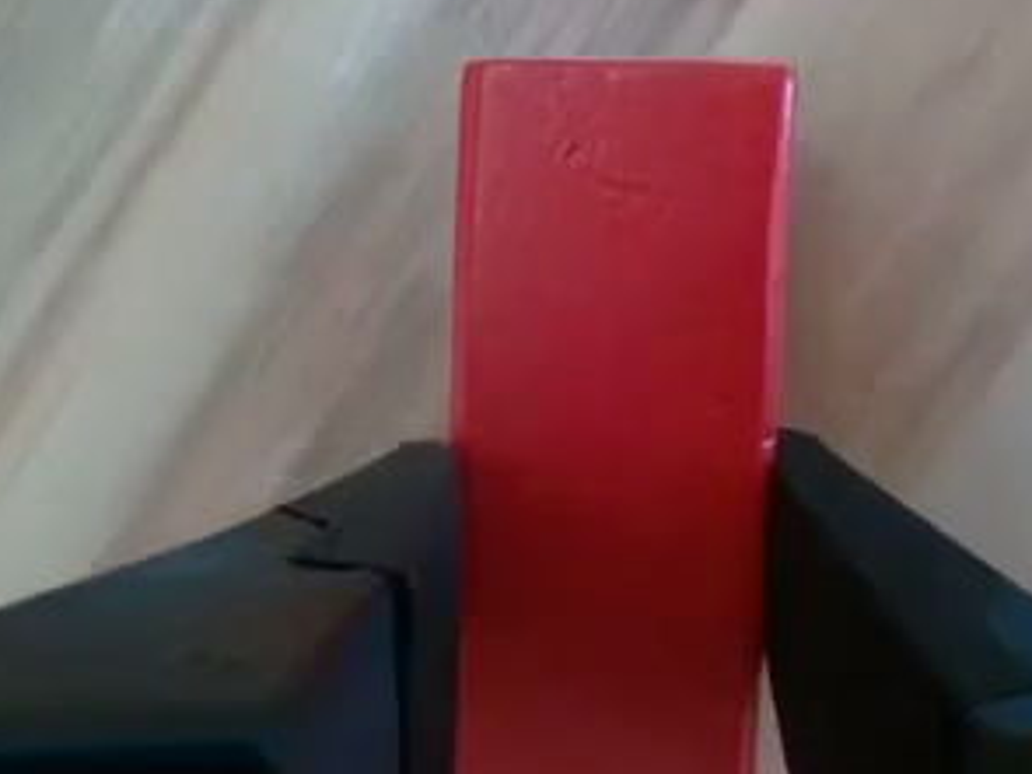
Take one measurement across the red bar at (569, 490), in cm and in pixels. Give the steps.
Real span ~ 2.7 cm
Edge pixels: (461, 487), (768, 498)
Apparent span = sqrt((768 - 461)**2 + (498 - 487)**2) = 307 px
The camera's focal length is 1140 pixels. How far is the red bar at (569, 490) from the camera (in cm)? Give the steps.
Distance = focal length * real span / apparent span = 1140 * 2.7 / 307 = 10.0 cm
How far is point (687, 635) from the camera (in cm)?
9.9
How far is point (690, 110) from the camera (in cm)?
9.6
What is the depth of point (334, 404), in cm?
13.5
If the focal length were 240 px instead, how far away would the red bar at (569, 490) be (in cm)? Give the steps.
Distance = focal length * real span / apparent span = 240 * 2.7 / 307 = 2.1 cm
